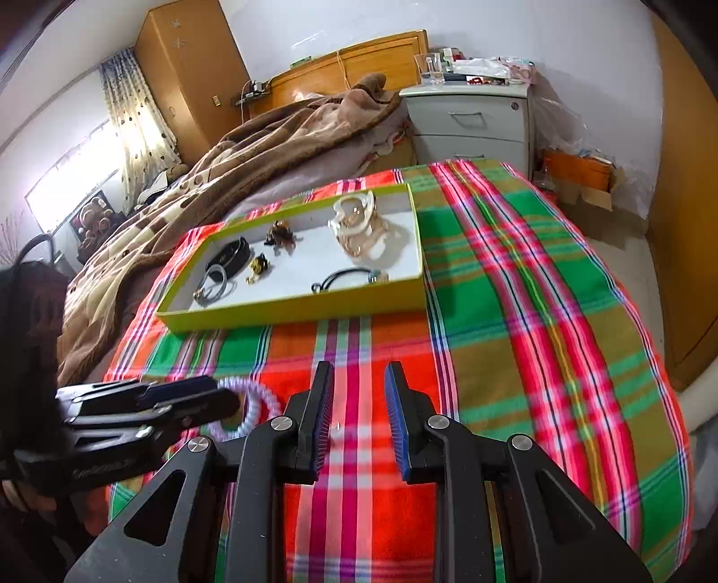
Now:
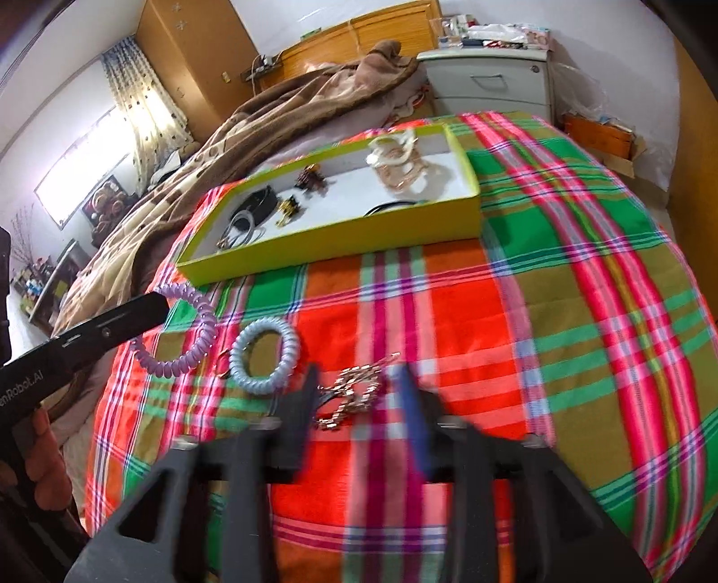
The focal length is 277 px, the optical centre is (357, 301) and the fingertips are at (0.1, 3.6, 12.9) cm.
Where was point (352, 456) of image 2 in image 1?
[300, 499]
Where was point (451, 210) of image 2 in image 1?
[396, 289]
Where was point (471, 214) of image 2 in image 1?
[416, 290]
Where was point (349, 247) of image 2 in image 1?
[307, 315]
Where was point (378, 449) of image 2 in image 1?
[319, 496]
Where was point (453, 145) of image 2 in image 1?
[413, 208]
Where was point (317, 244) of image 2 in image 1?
[278, 311]
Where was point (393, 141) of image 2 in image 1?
[358, 200]
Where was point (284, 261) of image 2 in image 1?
[251, 321]
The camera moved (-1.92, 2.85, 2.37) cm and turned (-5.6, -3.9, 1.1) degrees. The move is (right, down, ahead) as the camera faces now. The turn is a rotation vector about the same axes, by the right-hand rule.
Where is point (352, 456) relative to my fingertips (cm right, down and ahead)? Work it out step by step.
In image 1: (300, 499)
Lens distortion: too large to triangulate
Depth: about 11.6 cm
Right of the camera: about -0.2 cm
Down from the camera: about 7.3 cm
Offset = (right, down, depth) - fingertips = (-0.2, 7.3, 11.6) - (0.1, 3.6, 12.9) = (-0.3, 3.7, -1.3) cm
If I closed now, would that point be between the fingertips? no
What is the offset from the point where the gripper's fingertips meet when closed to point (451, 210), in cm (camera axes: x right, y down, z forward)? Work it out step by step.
In image 1: (396, 289)
Lens distortion: too large to triangulate
Depth: about 15.5 cm
Right of the camera: about 5.7 cm
Down from the camera: about -5.5 cm
Offset = (right, down, depth) - fingertips = (5.7, -5.5, 15.5) - (0.1, 3.6, 12.9) = (5.6, -9.1, 2.6) cm
If I closed now, would that point be between the fingertips? no
